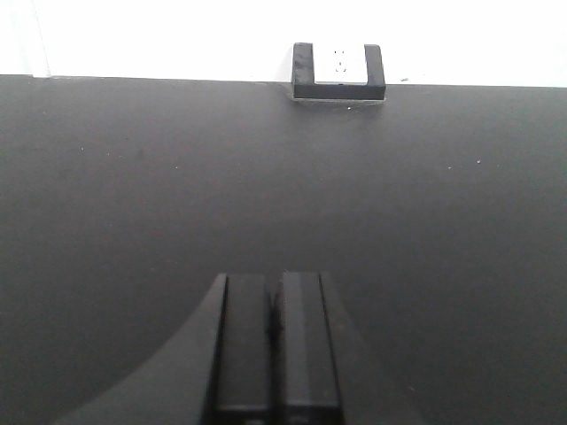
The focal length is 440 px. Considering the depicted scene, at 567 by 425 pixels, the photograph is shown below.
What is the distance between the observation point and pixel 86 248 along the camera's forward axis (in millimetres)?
360

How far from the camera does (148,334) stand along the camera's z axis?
0.285m

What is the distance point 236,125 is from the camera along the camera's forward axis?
61.0cm

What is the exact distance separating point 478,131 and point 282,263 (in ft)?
1.341

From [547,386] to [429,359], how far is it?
68 mm

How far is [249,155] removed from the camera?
52.8 centimetres

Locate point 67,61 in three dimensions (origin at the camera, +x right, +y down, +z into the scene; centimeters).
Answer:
(-35.5, -22.8, 76.3)

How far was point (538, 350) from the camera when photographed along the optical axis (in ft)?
0.930

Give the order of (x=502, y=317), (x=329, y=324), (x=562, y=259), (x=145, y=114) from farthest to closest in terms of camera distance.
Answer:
(x=145, y=114) → (x=562, y=259) → (x=502, y=317) → (x=329, y=324)

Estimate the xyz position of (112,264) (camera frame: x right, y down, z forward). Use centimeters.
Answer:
(-12.6, 5.6, 34.4)

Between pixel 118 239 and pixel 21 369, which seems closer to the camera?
pixel 21 369

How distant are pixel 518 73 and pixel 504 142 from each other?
0.295 metres

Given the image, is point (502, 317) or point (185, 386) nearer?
point (185, 386)

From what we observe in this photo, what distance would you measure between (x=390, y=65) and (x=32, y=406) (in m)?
0.728

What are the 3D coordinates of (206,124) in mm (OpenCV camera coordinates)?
(-92, -96, 609)

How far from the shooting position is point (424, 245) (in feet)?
1.251

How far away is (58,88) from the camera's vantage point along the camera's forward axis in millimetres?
708

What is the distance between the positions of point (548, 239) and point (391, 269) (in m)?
0.160

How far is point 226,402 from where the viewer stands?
76 mm

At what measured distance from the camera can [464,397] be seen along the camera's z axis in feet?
0.828

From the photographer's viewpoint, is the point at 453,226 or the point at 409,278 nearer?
the point at 409,278

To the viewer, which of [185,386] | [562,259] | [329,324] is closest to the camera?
[185,386]

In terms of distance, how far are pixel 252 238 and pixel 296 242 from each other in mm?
39
